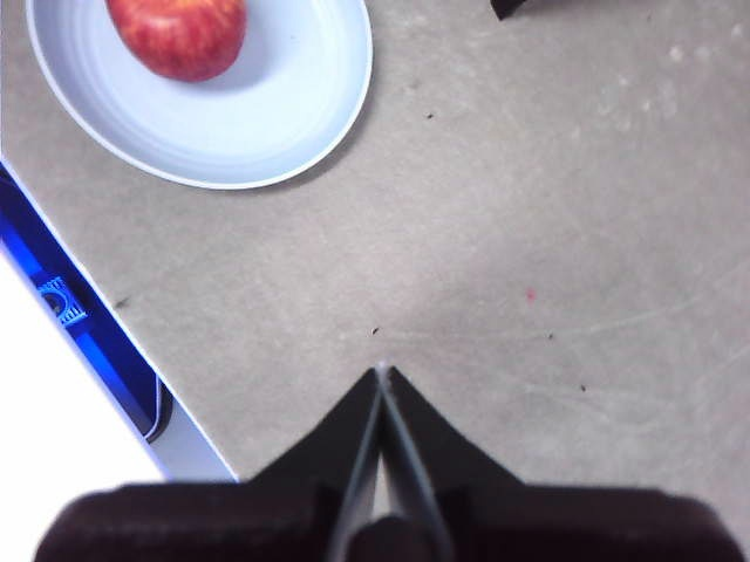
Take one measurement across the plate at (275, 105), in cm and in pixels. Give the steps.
True size ≈ 18.4 cm
Edge pixels: (55, 94), (367, 94)
Size in pixels = 367 - 55 = 312 px
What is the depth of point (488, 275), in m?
0.409
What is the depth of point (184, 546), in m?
0.053
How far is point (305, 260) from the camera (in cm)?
36.1
